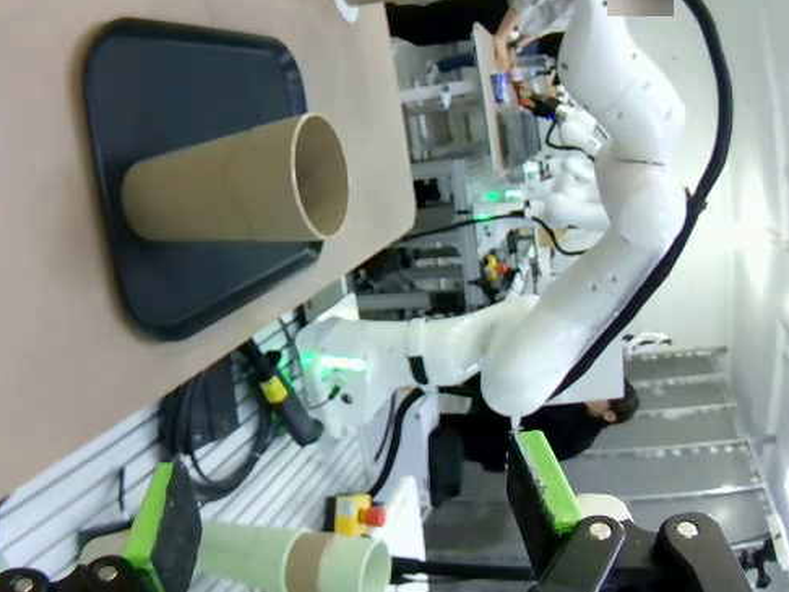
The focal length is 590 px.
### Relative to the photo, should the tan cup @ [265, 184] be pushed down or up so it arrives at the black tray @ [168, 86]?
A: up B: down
A

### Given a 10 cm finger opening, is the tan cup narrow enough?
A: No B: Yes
B

